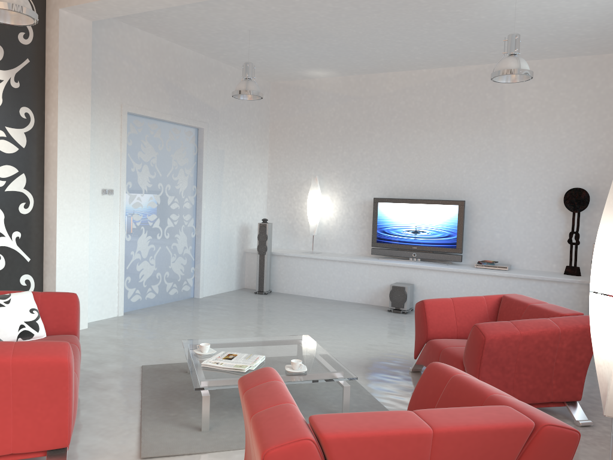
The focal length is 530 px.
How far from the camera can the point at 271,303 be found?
299 inches

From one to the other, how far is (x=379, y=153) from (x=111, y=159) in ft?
13.2

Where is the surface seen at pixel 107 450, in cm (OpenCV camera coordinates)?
(-115, 127, 306)

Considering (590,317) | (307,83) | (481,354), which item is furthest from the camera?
(307,83)

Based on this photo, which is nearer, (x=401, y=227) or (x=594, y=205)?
(x=594, y=205)

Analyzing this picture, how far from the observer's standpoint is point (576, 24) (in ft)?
18.9

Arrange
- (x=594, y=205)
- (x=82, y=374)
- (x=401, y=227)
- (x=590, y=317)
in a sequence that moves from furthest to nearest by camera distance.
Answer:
(x=401, y=227), (x=594, y=205), (x=82, y=374), (x=590, y=317)

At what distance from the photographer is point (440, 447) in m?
1.79

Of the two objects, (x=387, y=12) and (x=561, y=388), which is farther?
(x=387, y=12)

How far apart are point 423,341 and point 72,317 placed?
2829 millimetres

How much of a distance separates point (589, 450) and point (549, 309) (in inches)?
41.1

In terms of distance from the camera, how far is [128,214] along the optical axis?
662cm

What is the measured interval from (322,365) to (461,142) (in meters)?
4.93

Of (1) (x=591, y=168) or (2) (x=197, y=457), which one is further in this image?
(1) (x=591, y=168)

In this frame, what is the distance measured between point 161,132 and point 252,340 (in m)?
3.71

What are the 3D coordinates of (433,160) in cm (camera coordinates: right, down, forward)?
(188, -104, 789)

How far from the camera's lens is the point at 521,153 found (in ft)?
24.0

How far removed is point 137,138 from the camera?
6.69 metres

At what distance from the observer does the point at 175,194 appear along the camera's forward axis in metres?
7.36

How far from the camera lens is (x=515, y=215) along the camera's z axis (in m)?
7.38

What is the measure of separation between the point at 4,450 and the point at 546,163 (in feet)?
22.5

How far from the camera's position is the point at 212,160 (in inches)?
311

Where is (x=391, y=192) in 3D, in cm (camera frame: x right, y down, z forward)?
(131, -58, 821)
